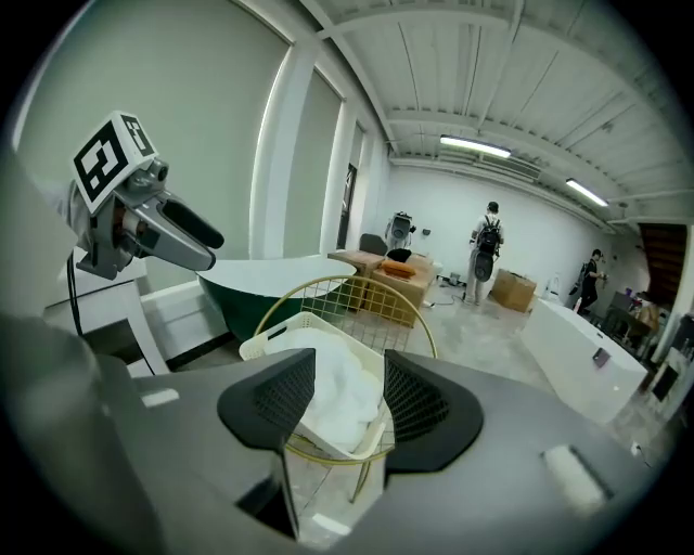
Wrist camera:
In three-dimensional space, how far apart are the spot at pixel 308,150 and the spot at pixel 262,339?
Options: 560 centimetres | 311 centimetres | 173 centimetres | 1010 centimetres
173 centimetres
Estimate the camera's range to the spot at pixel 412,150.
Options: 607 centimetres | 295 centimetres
295 centimetres
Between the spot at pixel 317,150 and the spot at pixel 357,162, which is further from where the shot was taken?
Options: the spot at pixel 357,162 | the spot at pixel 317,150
the spot at pixel 357,162
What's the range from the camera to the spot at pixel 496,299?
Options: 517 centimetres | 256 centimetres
256 centimetres
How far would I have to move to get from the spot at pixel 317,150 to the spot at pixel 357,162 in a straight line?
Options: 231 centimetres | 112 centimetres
112 centimetres
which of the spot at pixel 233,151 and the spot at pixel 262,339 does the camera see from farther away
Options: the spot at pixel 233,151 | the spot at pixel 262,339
the spot at pixel 233,151
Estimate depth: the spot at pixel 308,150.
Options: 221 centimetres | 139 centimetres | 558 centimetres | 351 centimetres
139 centimetres
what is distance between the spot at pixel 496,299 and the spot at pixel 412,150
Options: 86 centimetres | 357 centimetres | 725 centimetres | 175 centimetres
357 centimetres
